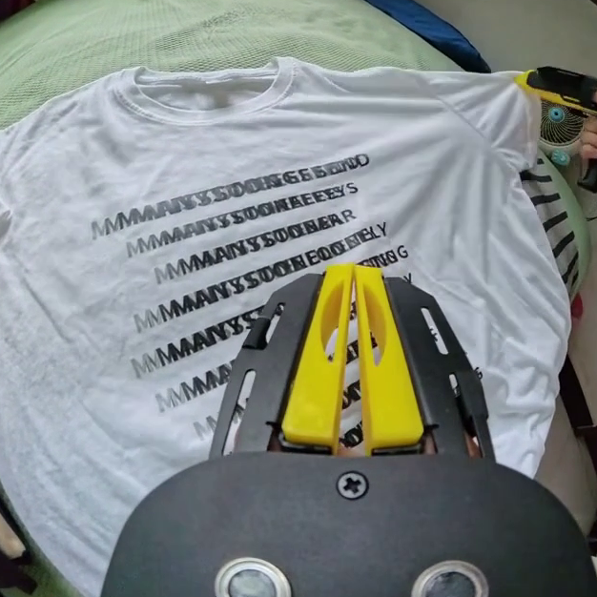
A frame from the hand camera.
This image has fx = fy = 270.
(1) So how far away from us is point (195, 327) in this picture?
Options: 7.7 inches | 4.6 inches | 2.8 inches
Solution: 7.7 inches
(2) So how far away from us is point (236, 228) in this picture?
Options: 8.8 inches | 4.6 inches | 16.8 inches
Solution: 8.8 inches
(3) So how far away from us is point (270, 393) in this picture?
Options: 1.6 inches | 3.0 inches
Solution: 3.0 inches
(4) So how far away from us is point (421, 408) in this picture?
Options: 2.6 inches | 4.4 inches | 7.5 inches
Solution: 2.6 inches
